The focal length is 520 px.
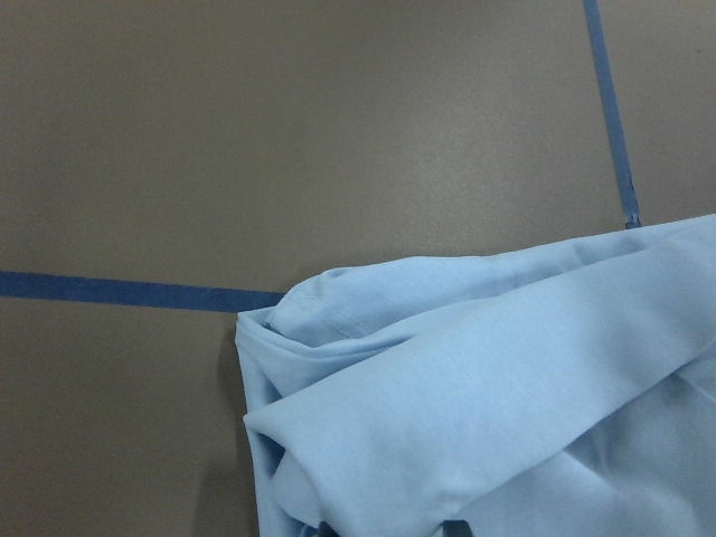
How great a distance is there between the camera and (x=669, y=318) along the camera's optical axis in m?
0.219

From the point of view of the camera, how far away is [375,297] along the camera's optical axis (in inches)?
8.19

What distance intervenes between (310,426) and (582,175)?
0.197 meters

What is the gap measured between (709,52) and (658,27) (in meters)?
0.037

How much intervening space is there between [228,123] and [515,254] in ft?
0.477

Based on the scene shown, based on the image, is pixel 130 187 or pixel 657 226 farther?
pixel 657 226

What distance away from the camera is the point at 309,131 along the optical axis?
248 millimetres

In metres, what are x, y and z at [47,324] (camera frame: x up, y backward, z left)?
(-0.020, -0.197, 0.118)

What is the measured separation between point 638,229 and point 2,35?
31.4 cm

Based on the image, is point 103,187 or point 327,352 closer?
point 327,352

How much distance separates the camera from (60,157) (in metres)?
0.220

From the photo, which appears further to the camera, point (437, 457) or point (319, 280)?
point (319, 280)

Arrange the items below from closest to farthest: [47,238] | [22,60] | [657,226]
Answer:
[47,238]
[22,60]
[657,226]

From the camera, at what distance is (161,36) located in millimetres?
250

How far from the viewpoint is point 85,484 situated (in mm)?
183

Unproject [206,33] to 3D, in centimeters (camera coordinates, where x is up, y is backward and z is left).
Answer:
(11.7, -25.5, 7.5)

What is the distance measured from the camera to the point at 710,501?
8.47 inches

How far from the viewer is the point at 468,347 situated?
19.2 centimetres

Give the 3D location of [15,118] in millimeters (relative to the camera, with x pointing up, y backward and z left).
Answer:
(66, -222, 147)

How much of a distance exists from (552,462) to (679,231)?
13.9 centimetres

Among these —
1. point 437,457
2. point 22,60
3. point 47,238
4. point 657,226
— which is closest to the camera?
point 437,457

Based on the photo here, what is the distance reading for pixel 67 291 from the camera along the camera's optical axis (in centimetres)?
20.2

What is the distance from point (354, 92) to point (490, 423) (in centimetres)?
17.0
